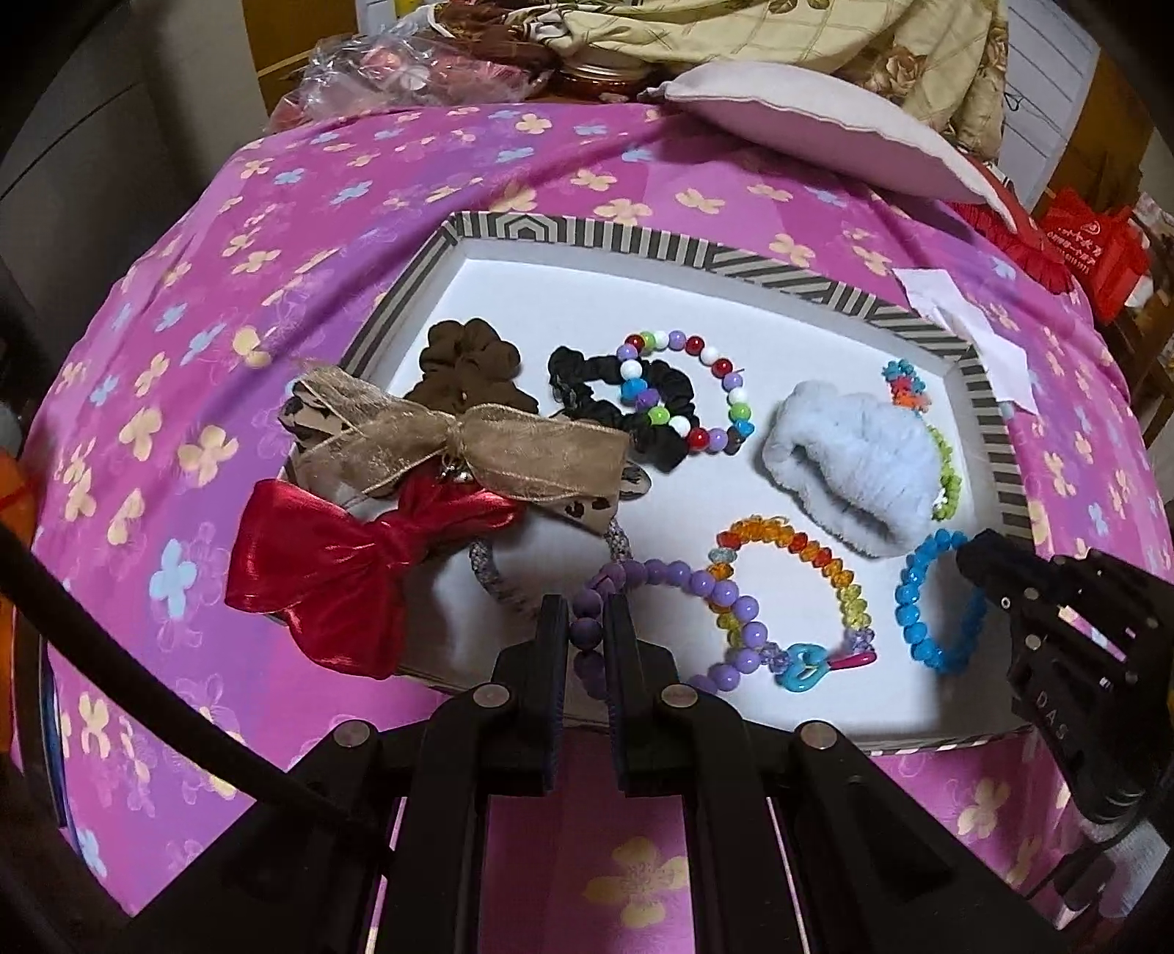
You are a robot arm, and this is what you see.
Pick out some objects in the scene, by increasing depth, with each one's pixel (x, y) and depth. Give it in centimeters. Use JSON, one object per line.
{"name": "red satin bow", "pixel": [335, 579], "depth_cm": 12.1}
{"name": "beige ribbon bow", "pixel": [513, 453], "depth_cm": 14.2}
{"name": "multicolored bead bracelet", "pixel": [798, 668], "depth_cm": 14.4}
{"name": "multicolored bead bracelet", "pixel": [953, 660], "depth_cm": 14.5}
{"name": "light blue fluffy scrunchie", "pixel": [866, 468], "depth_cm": 14.8}
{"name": "multicolored bead bracelet", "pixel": [702, 579], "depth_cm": 15.6}
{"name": "brown scrunchie", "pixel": [466, 366], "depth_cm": 17.7}
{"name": "black scrunchie", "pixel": [570, 372], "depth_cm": 18.2}
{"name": "multicolored bead bracelet", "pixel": [907, 388], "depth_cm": 20.6}
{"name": "white shallow box", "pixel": [544, 284], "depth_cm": 23.3}

